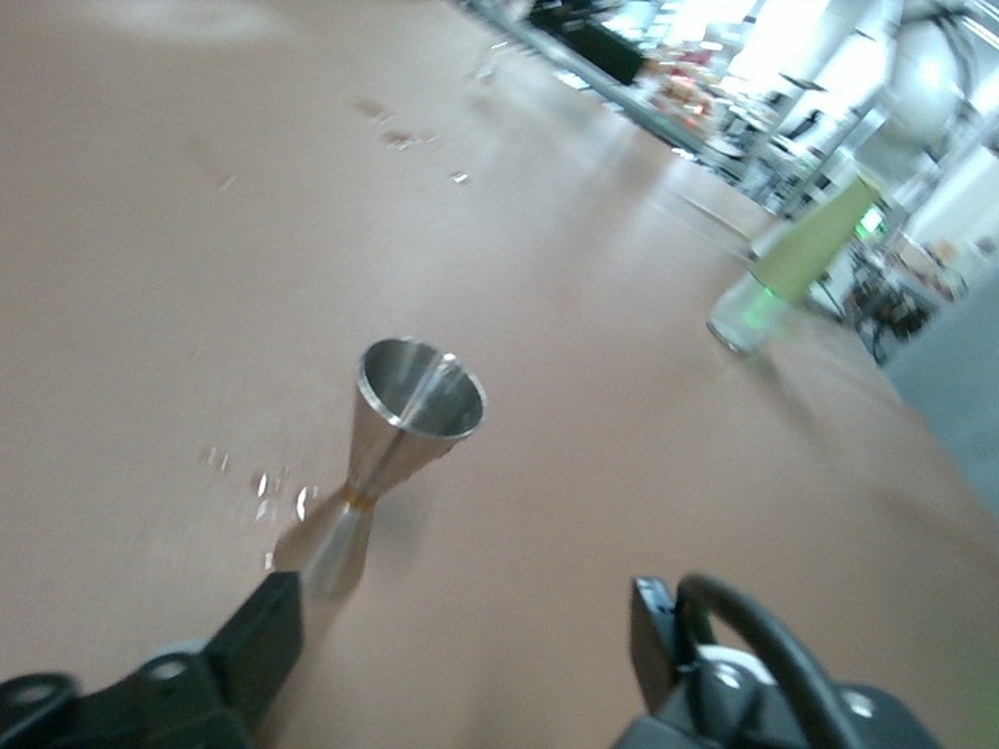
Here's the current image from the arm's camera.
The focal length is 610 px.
Question: Compute the distance between the fingertips and the jigger near (417,404).
Answer: 87 mm in a straight line.

